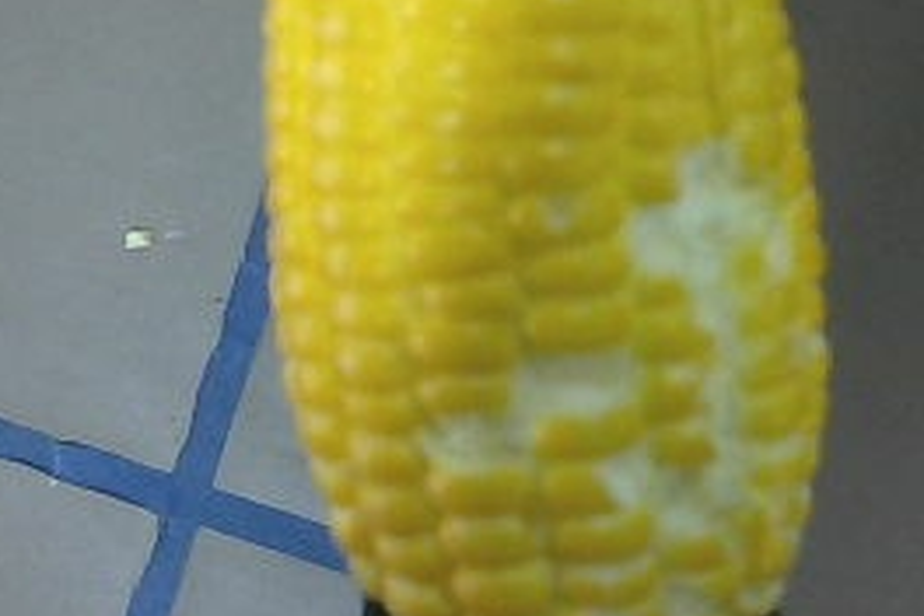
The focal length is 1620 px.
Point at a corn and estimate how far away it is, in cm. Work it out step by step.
Pixel: (544, 173)
Opposite edges: (266, 90), (797, 68)
Apparent size = √((797 - 266)² + (90 - 68)²) = 531 px
Actual size ≈ 4.1 cm
Depth = focal length × actual size / apparent size = 1620 × 4.1 / 531 = 12.5 cm
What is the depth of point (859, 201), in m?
0.365
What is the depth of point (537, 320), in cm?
11.8
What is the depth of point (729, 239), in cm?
12.1
